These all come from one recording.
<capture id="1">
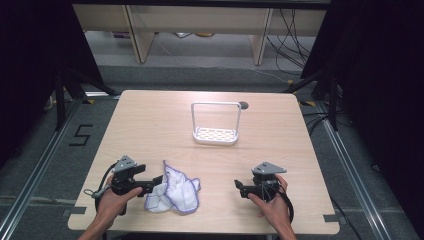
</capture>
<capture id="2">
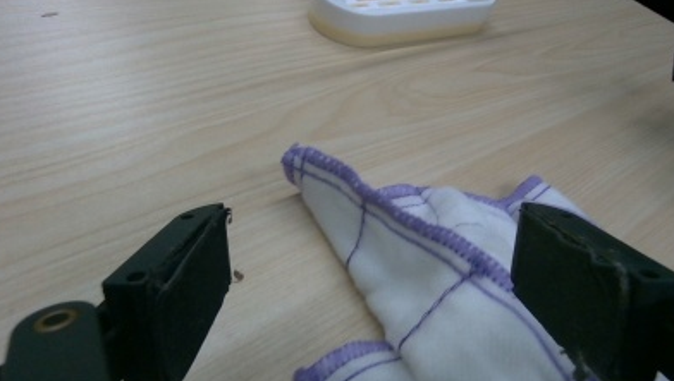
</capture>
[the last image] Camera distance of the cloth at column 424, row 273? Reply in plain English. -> The cloth at column 424, row 273 sits about 14.0 cm away.
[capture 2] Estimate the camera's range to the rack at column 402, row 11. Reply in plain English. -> 26.6 cm or so.
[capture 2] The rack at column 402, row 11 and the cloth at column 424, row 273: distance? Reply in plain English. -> That's roughly 20.4 cm.
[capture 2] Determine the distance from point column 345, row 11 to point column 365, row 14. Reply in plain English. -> Around 1.4 cm.
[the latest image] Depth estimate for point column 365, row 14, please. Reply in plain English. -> Its depth is about 25.3 cm.
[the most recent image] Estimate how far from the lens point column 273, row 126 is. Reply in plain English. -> Estimated at 20.5 cm.
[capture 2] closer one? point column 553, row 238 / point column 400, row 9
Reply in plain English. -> That would be point column 553, row 238.
